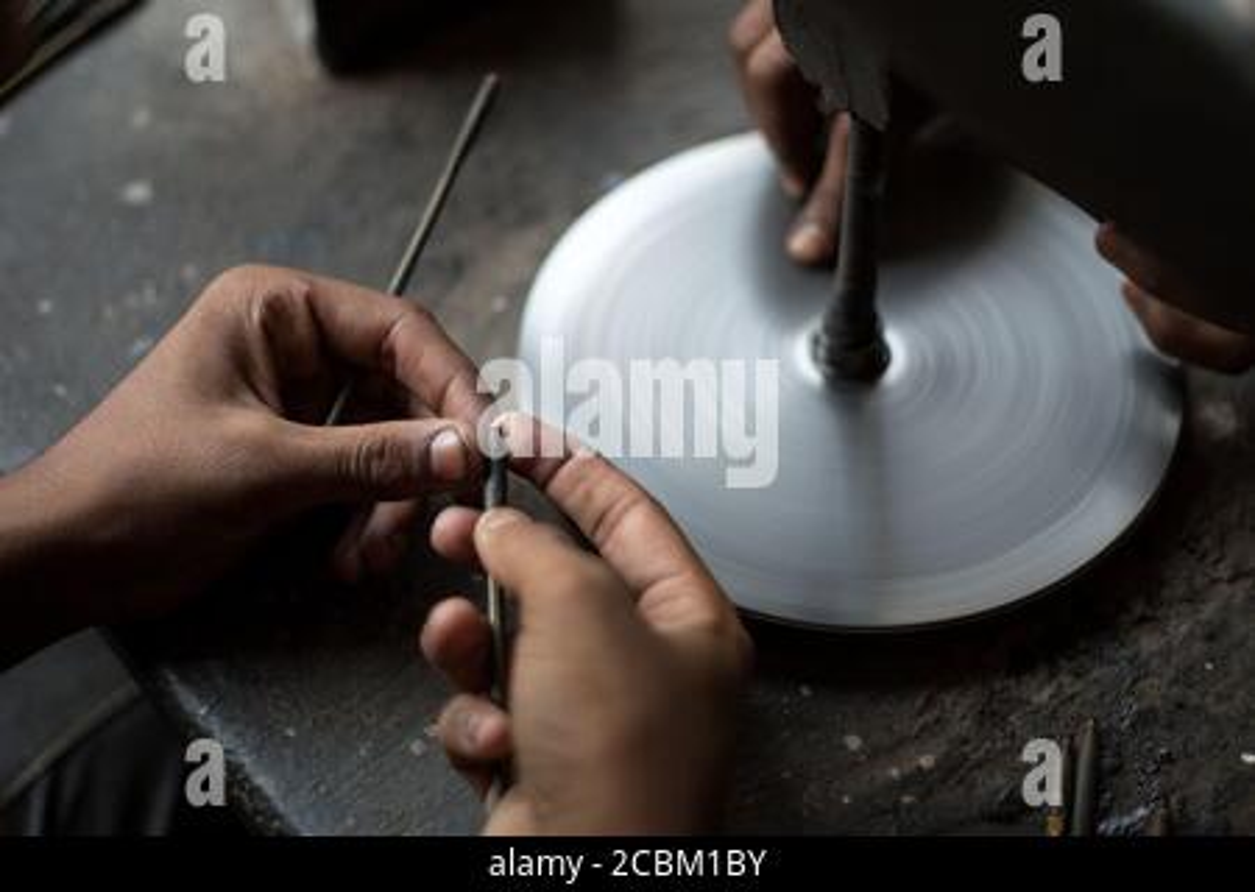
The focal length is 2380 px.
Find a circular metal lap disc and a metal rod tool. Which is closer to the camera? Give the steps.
Circular metal lap disc: at (896, 450), depth ~ 83.3 cm
Metal rod tool: at (497, 603), depth ~ 75.4 cm
Depths: 75.4 < 83.3
Closer: metal rod tool
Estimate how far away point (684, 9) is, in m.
1.02
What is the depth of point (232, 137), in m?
0.97
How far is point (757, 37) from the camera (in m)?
0.91
